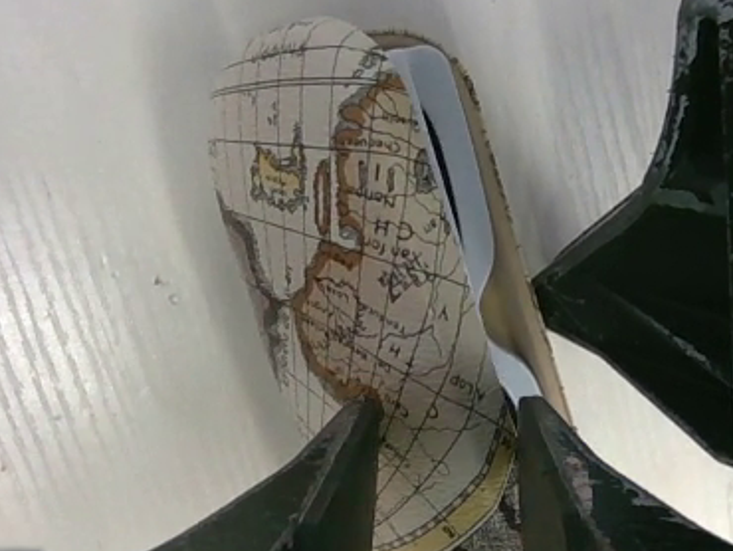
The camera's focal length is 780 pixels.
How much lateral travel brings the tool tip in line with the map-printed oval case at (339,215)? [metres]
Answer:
0.017 to the left
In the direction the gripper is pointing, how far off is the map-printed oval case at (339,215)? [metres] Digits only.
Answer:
0.015
